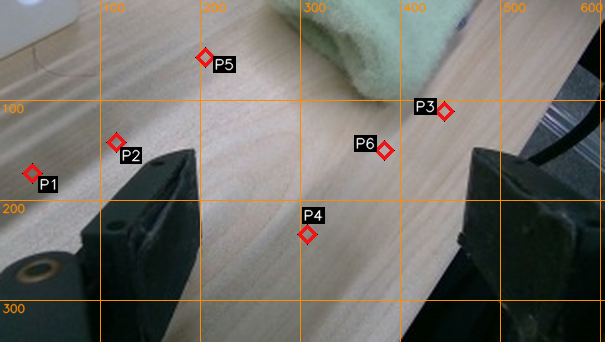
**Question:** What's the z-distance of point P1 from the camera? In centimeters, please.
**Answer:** Point P1 sits about 11.0 cm away.

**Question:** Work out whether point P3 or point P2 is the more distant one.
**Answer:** I think point P3.

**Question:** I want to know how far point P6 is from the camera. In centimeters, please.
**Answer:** 14.5 cm, roughly.

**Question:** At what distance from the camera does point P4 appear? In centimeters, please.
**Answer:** Looks like 12.4 cm.

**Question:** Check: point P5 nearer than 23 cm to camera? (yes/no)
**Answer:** Yes.

